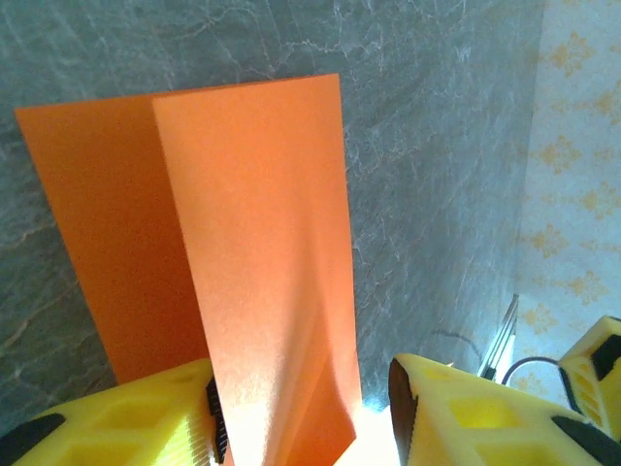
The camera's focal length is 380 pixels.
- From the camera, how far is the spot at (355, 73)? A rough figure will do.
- Estimated at 15 centimeters.
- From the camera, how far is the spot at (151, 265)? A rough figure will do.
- Estimated at 9 centimeters.
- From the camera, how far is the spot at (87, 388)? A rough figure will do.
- Estimated at 8 centimeters.
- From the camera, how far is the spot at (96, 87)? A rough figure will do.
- Estimated at 7 centimeters.
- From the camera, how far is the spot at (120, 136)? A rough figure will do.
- Estimated at 8 centimeters.
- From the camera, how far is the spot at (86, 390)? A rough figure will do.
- Estimated at 8 centimeters.
